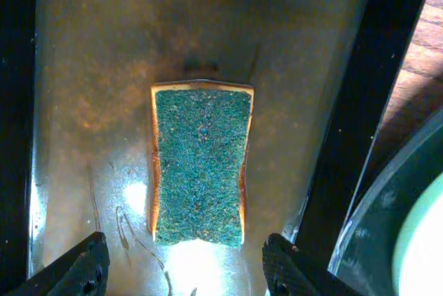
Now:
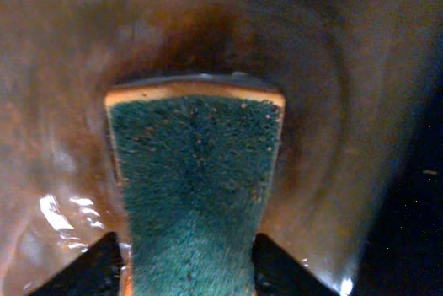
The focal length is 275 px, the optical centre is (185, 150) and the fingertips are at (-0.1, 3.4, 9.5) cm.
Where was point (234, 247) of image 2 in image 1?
[227, 178]
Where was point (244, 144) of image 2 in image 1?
[231, 116]
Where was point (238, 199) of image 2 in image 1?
[229, 148]
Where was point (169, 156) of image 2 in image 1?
[187, 123]
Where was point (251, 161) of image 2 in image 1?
[235, 125]
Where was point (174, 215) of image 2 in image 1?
[188, 160]
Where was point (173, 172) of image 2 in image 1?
[189, 133]
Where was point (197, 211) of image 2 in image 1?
[203, 160]
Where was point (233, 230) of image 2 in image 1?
[226, 168]
